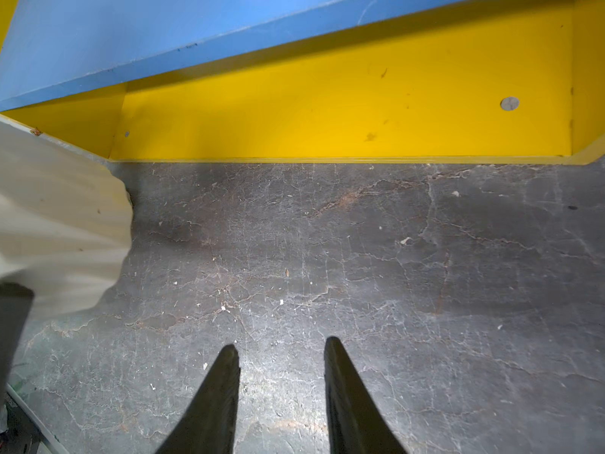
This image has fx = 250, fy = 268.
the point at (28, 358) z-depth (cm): 35.2
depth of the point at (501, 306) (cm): 18.0
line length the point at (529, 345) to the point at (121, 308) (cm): 38.8
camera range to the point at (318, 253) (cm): 22.6
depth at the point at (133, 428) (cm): 26.2
